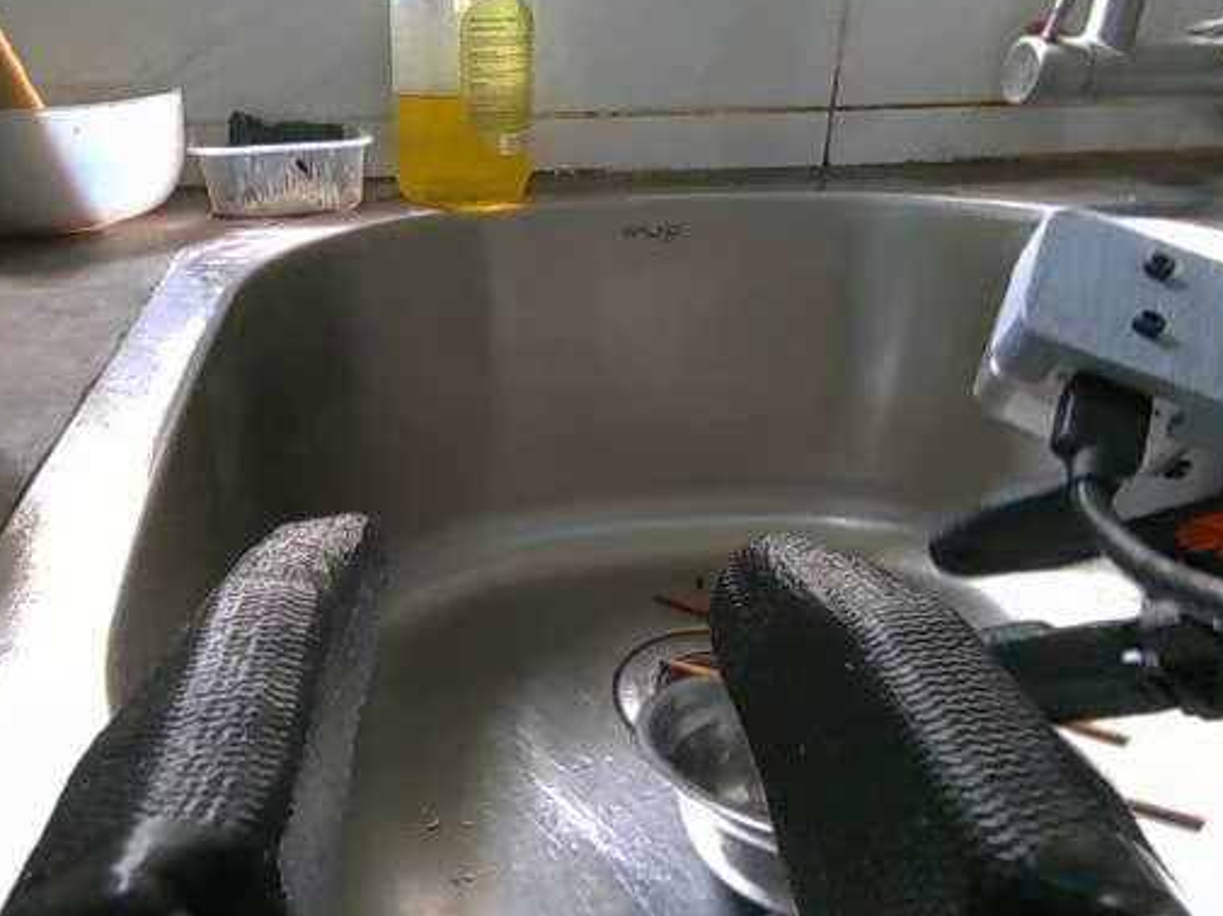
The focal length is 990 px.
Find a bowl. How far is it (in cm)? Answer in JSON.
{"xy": [59, 168], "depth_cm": 40.4}
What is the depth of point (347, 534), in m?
0.090
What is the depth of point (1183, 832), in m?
0.381
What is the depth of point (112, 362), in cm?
28.4
